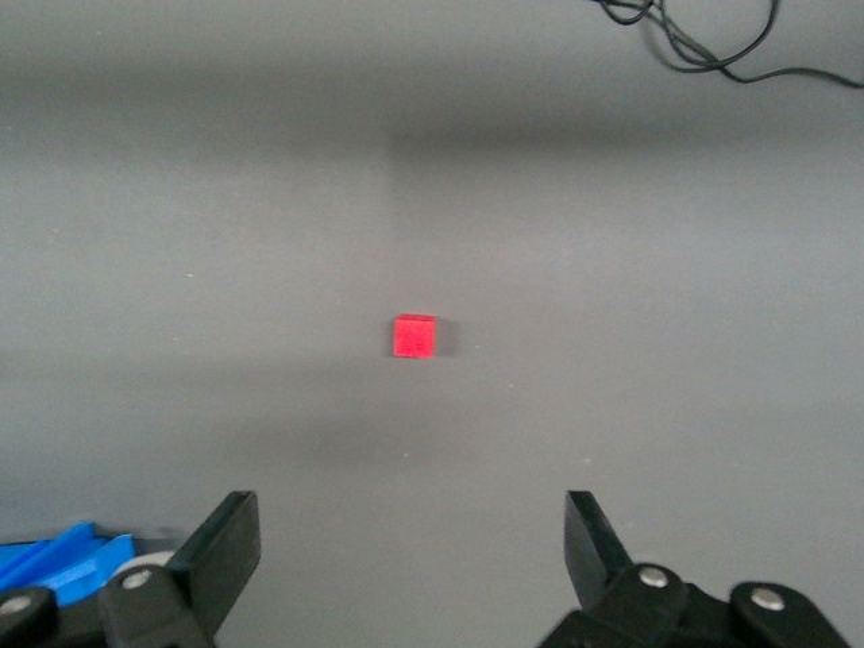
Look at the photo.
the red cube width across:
38 mm
